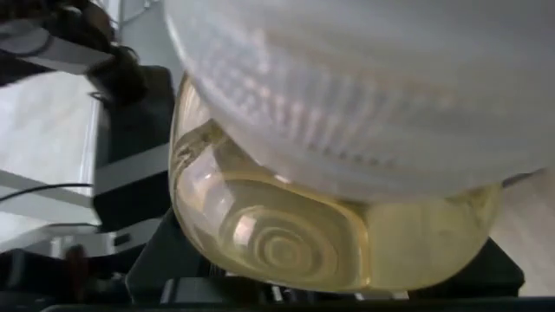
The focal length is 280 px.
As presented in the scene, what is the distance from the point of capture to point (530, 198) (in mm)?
312

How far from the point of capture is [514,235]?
304 millimetres

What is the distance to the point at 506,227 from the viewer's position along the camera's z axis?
1.017 ft

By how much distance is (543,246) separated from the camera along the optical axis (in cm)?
29.0

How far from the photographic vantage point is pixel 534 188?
12.35 inches

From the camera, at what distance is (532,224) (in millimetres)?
301

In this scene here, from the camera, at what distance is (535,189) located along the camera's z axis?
1.027 ft

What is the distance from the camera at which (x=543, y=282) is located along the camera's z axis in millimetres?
278
